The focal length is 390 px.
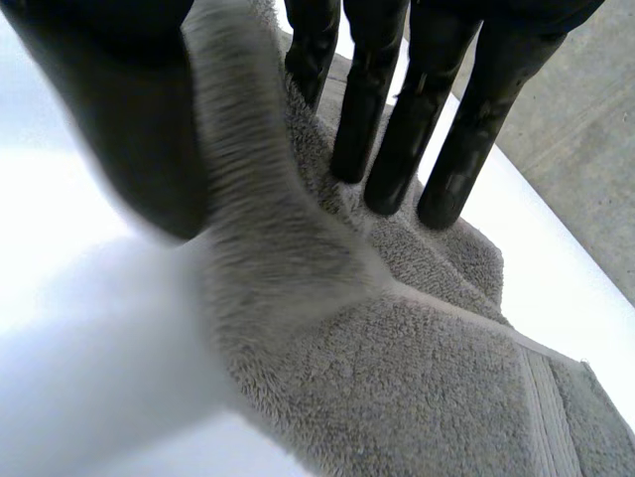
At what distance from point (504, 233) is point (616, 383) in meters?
0.196

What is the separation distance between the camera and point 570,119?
0.583 metres

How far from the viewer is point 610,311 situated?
50.2 cm

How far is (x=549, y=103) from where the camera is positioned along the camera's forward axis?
0.601 m

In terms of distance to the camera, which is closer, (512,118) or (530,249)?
(530,249)

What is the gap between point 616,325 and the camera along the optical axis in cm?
48.7

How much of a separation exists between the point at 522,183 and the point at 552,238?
11.0cm

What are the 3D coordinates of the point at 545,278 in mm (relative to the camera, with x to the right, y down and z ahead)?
(281, 53, 471)

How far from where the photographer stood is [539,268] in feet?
1.569

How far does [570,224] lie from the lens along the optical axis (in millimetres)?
593

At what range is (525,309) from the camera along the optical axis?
1.347 ft

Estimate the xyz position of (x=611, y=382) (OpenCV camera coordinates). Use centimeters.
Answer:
(31.2, 15.4, 40.6)

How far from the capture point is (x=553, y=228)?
22.58 inches

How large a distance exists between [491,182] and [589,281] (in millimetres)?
186

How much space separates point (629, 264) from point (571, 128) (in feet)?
0.700
